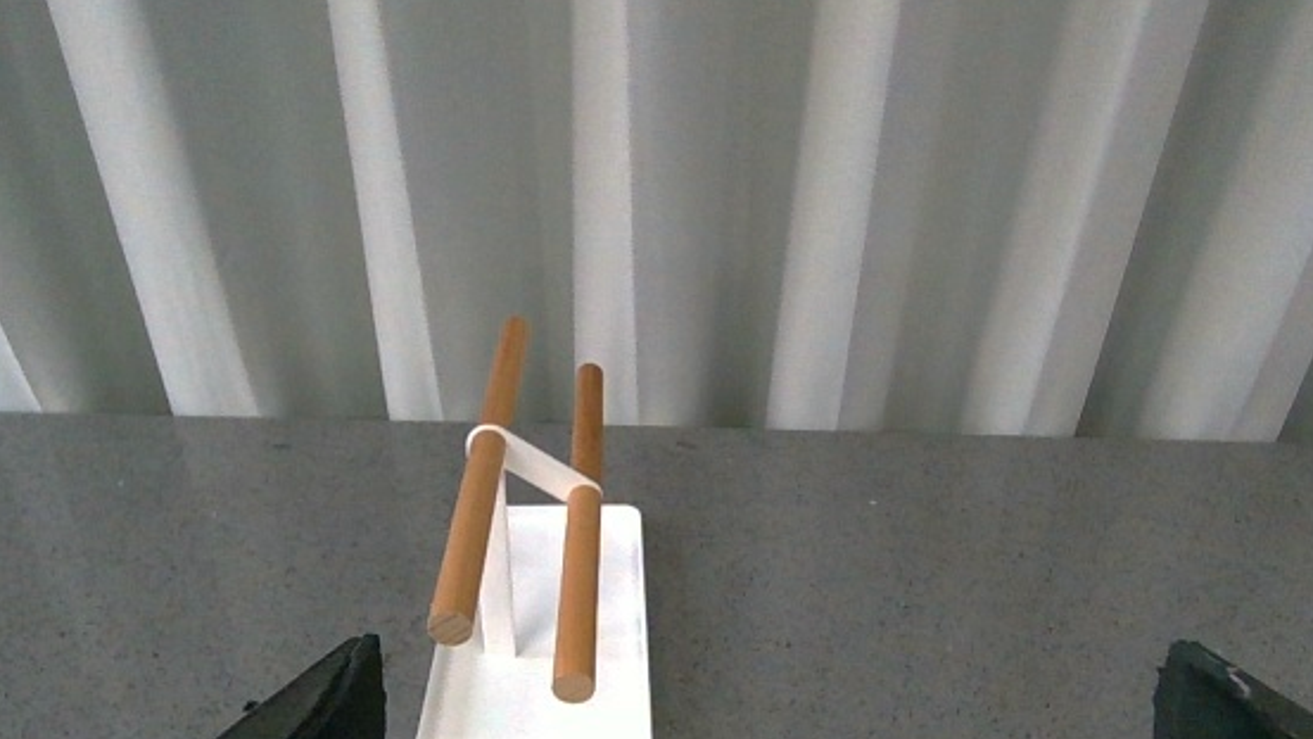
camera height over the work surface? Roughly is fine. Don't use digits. Thirty-four centimetres.
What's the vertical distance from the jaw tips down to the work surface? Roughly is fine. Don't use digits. Twenty-seven centimetres.
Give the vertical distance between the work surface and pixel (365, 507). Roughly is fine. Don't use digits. Zero centimetres.
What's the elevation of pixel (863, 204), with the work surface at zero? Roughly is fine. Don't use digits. Eighteen centimetres.
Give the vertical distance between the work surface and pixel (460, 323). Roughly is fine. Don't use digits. Eight centimetres.
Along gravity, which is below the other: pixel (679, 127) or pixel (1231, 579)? Pixel (1231, 579).
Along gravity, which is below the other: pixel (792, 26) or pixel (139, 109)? Pixel (139, 109).
